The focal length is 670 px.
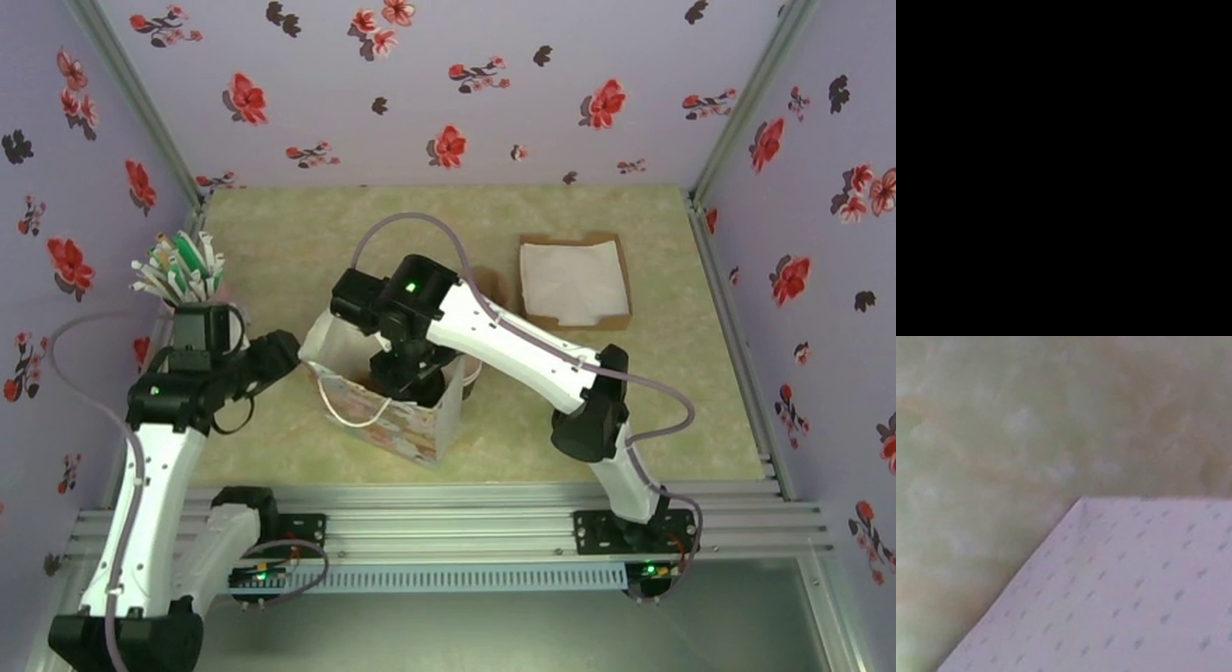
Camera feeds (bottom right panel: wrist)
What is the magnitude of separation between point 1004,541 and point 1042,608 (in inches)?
1.96

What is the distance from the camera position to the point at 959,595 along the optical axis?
288 millimetres

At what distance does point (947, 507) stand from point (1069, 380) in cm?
8.2

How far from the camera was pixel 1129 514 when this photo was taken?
26.1 centimetres

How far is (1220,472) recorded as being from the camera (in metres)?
0.350

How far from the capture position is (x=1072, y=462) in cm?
31.0

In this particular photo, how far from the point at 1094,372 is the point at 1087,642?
146 millimetres

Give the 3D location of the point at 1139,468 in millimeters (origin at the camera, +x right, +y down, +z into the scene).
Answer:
(38, -18, 327)

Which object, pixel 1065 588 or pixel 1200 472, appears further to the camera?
pixel 1200 472

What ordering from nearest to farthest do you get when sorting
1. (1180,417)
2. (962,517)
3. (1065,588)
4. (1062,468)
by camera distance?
(1065,588) → (962,517) → (1062,468) → (1180,417)

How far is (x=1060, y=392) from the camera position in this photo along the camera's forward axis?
30.7 cm

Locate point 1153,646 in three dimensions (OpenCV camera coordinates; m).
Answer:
(0.026, 0.040, 0.190)

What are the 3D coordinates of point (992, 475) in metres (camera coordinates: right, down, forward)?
(-0.031, -0.013, 0.293)

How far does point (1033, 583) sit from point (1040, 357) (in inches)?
4.04

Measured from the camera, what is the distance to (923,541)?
280 millimetres

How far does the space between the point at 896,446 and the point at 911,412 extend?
0.015m

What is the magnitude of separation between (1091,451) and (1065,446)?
14 mm

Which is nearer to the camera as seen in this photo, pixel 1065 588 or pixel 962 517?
pixel 1065 588

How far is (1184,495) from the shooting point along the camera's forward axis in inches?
13.34

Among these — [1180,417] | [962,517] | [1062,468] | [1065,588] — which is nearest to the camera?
[1065,588]

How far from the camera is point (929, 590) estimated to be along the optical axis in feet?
0.924

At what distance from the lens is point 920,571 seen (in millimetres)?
280
